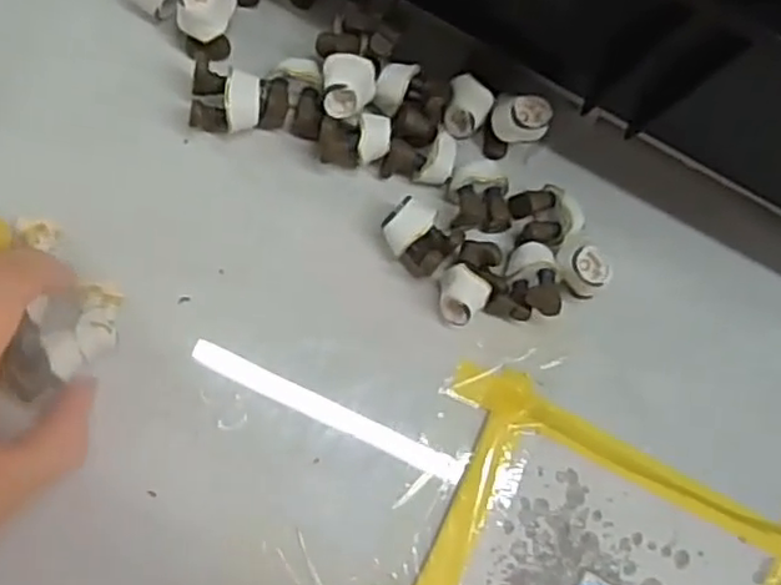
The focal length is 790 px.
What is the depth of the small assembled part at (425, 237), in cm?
30.8
